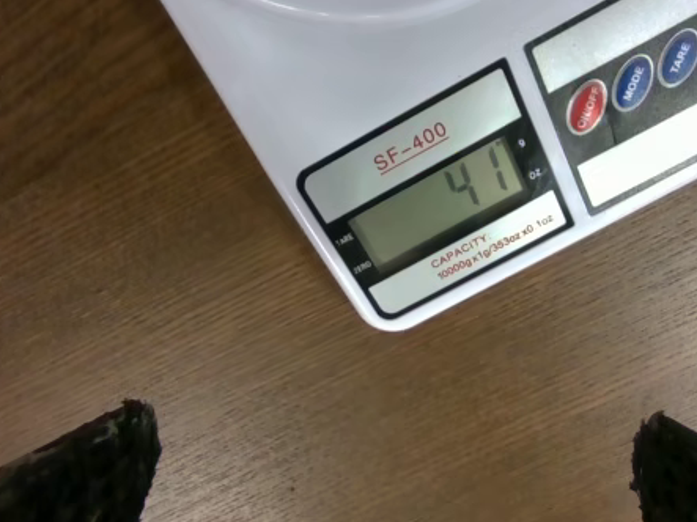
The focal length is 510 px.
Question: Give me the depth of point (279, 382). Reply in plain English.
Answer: The depth is 19.4 centimetres.

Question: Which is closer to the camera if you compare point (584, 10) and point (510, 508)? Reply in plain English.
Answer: Point (584, 10) is closer.

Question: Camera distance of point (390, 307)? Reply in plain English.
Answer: Its depth is about 16.4 centimetres.

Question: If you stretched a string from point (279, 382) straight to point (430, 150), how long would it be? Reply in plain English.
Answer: ~10.3 centimetres

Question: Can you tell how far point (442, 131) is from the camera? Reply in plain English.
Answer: It's roughly 14.4 centimetres from the lens.

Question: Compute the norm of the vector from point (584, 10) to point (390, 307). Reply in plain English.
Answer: Somewhere around 10.2 centimetres.

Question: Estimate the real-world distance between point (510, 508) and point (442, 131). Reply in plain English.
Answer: They're about 15.7 centimetres apart.

